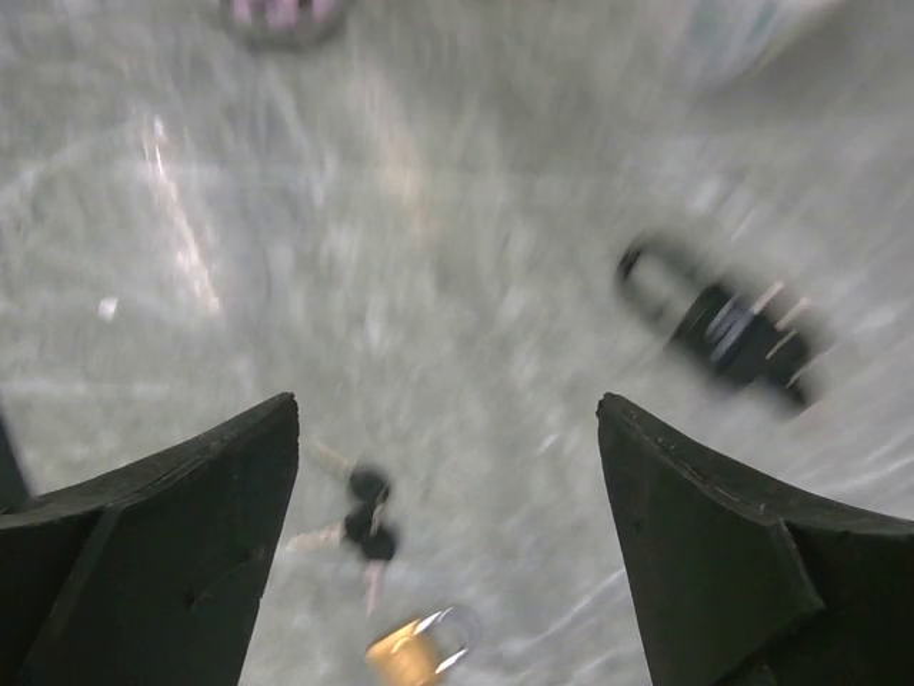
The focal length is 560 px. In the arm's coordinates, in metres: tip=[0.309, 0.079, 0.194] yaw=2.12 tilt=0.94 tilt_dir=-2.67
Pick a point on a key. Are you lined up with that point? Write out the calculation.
Key: at (369, 485)
Going straight down, the gripper lands at: (427, 388)
Gap right in the picture ≈ -0.034 m
Gap up in the picture ≈ -0.055 m
Picture right, in the arm's axes = (cos(yaw), sin(yaw)) = (cos(2.12), sin(2.12)) = (-0.522, 0.853)
Picture up, in the arm's axes = (-sin(yaw), cos(yaw)) = (-0.853, -0.522)
Move = gap right × picture right + gap up × picture up = -0.034 × (-0.522, 0.853) + (-0.055) × (-0.853, -0.522) = (0.065, 0.000) m
Goal = tip + move = (0.309, 0.079) + (0.065, 0.000) = (0.374, 0.079) m
Length of the move = √(0.065² + 0.000²) = 0.065 m
Lined up (within 0.02 m)? 0.065 ≥ 0.02, so no
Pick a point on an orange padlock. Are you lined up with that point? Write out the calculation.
Orange padlock: at (404, 656)
Going straight down, the gripper lands at: (427, 388)
Gap right in the picture ≈ -0.013 m
Gap up in the picture ≈ -0.151 m
Picture right, in the arm's axes = (cos(yaw), sin(yaw)) = (cos(2.12), sin(2.12)) = (-0.522, 0.853)
Picture up, in the arm's axes = (-sin(yaw), cos(yaw)) = (-0.853, -0.522)
Move = gap right × picture right + gap up × picture up = -0.013 × (-0.522, 0.853) + (-0.151) × (-0.853, -0.522) = (0.136, 0.068) m
Goal = tip + move = (0.309, 0.079) + (0.136, 0.068) = (0.445, 0.147) m
Length of the move = √(0.136² + 0.068²) = 0.152 m
Lined up (within 0.02 m)? 0.152 ≥ 0.02, so no
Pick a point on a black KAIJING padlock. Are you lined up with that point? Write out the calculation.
Black KAIJING padlock: at (724, 327)
Going straight down, the gripper lands at: (427, 388)
Gap right in the picture ≈ 0.170 m
Gap up in the picture ≈ 0.036 m
Picture right, in the arm's axes = (cos(yaw), sin(yaw)) = (cos(2.12), sin(2.12)) = (-0.522, 0.853)
Picture up, in the arm's axes = (-sin(yaw), cos(yaw)) = (-0.853, -0.522)
Move = gap right × picture right + gap up × picture up = 0.170 × (-0.522, 0.853) + 0.036 × (-0.853, -0.522) = (-0.119, 0.126) m
Goal = tip + move = (0.309, 0.079) + (-0.119, 0.126) = (0.190, 0.205) m
Length of the move = √((-0.119)² + 0.126²) = 0.173 m
Lined up (within 0.02 m)? 0.173 ≥ 0.02, so no
